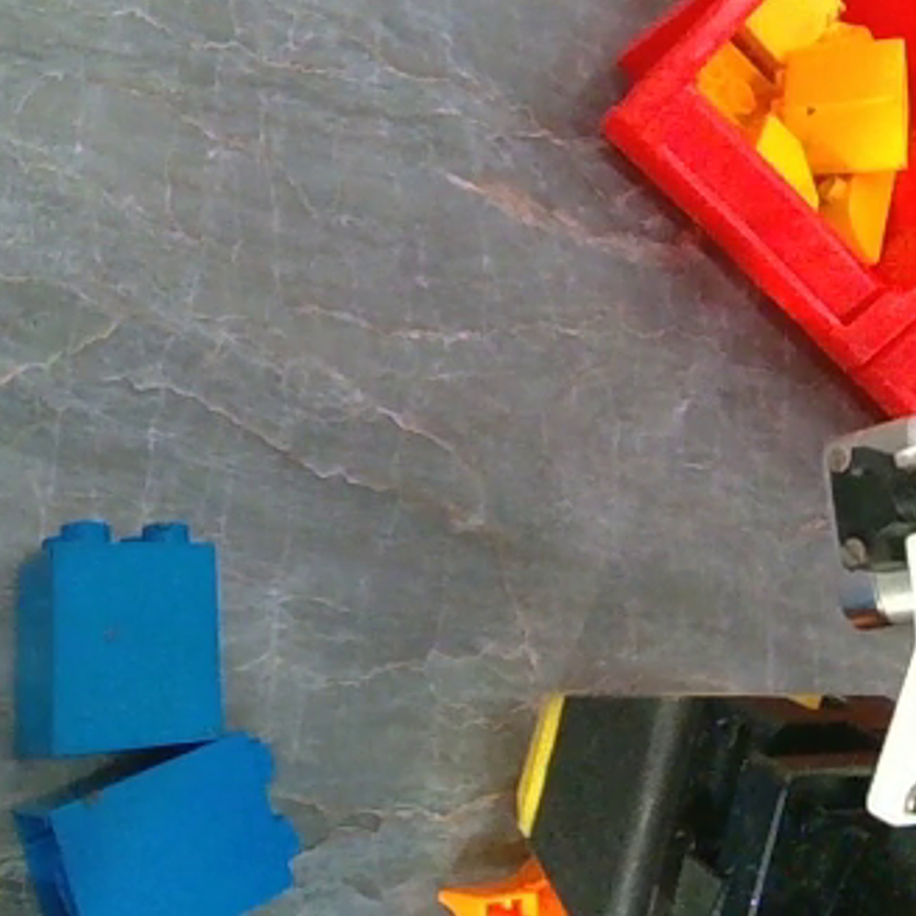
width of the yellow lego seen at column 841, row 104 in inches?
=> 1.7
Determine whether the blue lego seen at column 115, row 621 is narrower than 4 inches. (yes/no)
=> Yes.
Which is closer: the blue lego seen at column 115, row 621, the yellow lego seen at column 841, row 104?
=> blue lego
